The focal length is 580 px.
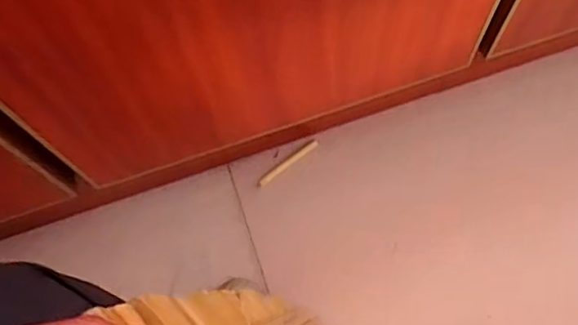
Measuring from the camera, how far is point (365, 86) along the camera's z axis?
20.29 inches

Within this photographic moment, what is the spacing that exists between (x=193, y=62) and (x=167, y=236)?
0.994 ft

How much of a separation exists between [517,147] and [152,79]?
0.47 meters

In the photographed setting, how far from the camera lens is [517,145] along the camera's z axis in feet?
2.27

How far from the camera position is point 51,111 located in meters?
0.41

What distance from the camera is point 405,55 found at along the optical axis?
1.582 ft

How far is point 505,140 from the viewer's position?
2.264ft

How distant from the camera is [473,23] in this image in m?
0.48

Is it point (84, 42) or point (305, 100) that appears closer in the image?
point (84, 42)

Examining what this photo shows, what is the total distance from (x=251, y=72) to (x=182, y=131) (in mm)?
89

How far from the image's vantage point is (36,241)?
2.036 ft

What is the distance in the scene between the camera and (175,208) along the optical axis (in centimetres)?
65.7

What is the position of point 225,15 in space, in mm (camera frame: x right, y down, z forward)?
(-40, -93, 364)

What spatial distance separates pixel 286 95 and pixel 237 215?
211mm

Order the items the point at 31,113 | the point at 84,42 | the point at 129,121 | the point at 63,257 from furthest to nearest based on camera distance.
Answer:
the point at 63,257 > the point at 129,121 > the point at 31,113 > the point at 84,42

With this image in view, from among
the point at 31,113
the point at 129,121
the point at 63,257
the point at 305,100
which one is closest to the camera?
the point at 31,113

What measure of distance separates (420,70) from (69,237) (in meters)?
0.41

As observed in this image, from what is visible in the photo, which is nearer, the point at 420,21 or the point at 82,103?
the point at 82,103

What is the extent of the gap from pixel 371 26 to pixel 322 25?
44mm

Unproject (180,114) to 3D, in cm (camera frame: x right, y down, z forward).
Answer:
(-8.5, -3.8, 45.3)

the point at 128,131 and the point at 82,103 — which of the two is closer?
the point at 82,103

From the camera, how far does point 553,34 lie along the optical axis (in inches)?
21.55

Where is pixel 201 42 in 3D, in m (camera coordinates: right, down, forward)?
(-0.058, -0.079, 0.380)
